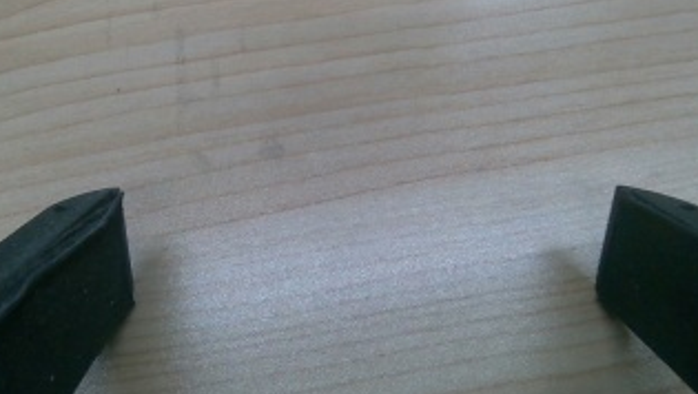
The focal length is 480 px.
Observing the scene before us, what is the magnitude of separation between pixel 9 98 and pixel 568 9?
15.0 centimetres

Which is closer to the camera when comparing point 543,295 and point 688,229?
point 688,229

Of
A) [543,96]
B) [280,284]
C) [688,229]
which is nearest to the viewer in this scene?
[688,229]

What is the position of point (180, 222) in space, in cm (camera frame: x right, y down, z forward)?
(-3.8, 0.6, 10.5)

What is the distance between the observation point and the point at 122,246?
79mm

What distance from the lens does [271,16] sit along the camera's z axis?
128 millimetres

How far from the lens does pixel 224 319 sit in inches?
3.87

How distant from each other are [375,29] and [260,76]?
1.33 inches

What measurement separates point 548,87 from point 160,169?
9.7cm

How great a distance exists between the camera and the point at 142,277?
10.0cm

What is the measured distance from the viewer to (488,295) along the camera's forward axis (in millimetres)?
104

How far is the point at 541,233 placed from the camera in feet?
0.359

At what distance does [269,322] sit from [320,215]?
1.00 inches

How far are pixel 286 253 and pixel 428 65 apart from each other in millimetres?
61

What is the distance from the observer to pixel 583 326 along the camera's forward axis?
10.3 cm

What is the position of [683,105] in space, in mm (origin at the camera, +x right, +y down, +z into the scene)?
(82, -23, 123)

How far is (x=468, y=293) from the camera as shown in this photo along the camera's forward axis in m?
0.104

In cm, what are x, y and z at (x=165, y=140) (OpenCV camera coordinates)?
(-4.4, -1.4, 11.2)

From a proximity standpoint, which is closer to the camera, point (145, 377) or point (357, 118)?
point (145, 377)

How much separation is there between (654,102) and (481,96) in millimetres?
42

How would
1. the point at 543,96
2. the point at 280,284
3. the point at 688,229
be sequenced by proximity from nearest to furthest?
the point at 688,229 < the point at 280,284 < the point at 543,96

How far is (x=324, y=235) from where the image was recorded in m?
0.106

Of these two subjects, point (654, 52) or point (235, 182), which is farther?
point (654, 52)
